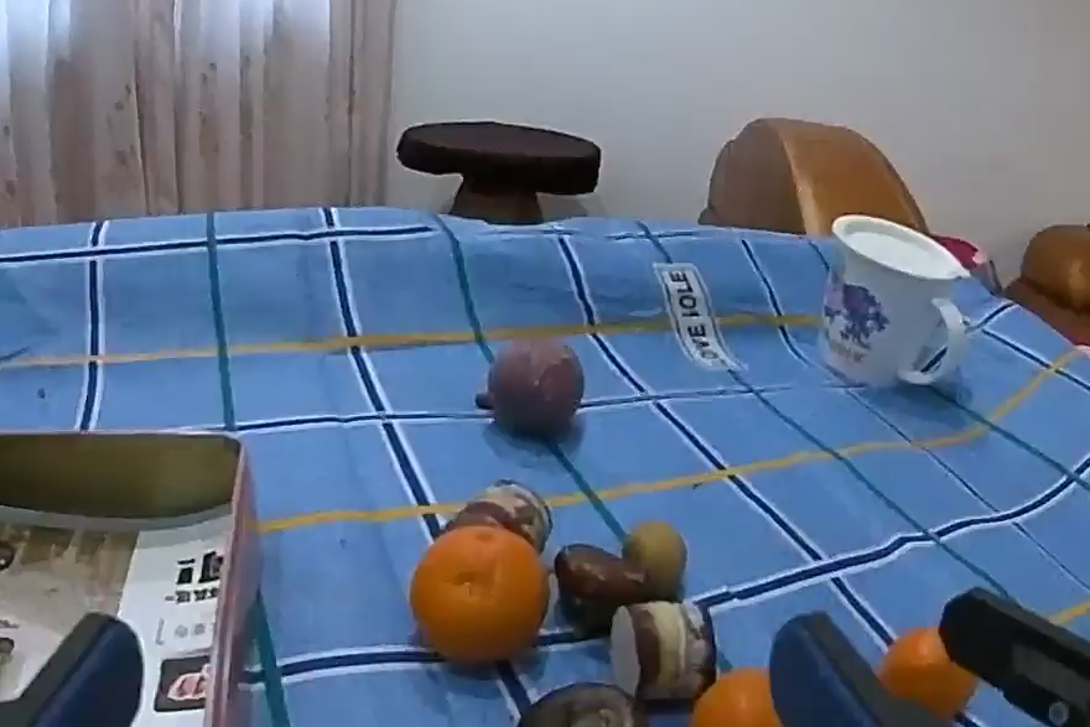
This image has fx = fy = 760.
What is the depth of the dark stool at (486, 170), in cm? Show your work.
Actual span ≈ 57.4 cm
Edges: (399, 160), (595, 184)
Span in the image = sqrt((595 - 399)^2 + (184 - 160)^2) = 197 px
Depth = focal length * actual span / span in the image = 760 * 57.4 / 197 = 221.4 cm
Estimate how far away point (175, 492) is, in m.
0.288
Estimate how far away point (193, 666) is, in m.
0.232
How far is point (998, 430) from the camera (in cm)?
40.8
